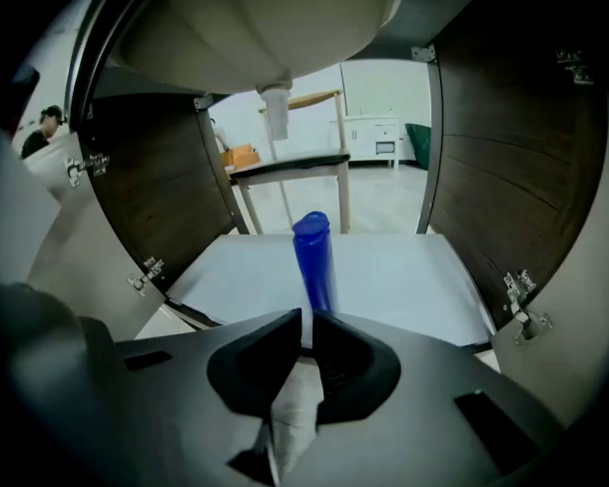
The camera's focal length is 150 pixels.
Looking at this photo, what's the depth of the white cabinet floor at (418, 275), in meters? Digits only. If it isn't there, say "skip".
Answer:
0.247
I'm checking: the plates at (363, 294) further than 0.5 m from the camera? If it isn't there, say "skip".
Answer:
skip
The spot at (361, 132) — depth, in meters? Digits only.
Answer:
1.697
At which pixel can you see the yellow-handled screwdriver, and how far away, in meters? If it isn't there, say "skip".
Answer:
skip
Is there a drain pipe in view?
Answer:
yes
